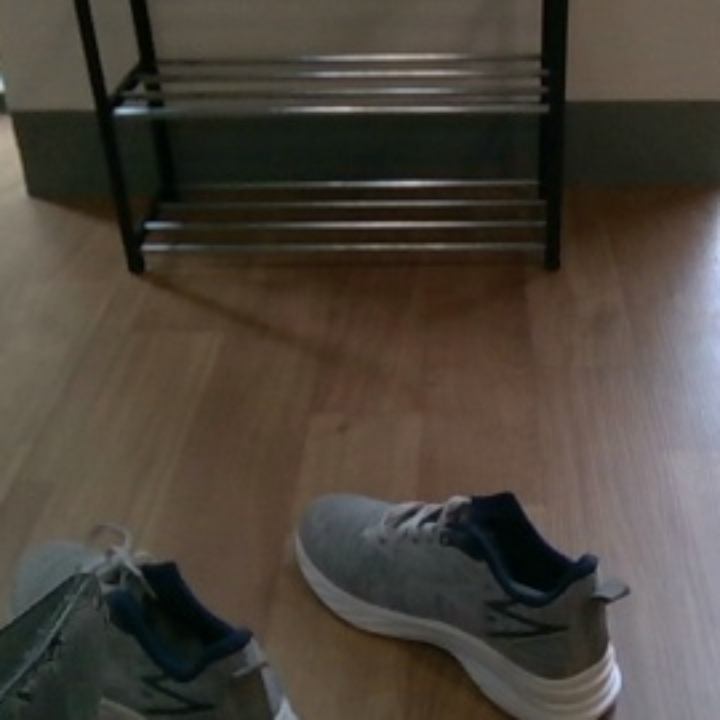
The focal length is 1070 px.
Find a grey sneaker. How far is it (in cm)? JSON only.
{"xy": [457, 574], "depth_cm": 68.3}
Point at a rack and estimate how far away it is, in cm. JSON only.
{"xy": [190, 222], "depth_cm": 133.4}
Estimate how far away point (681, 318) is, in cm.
113.0
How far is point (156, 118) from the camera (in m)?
1.348
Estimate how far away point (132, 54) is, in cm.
129.1
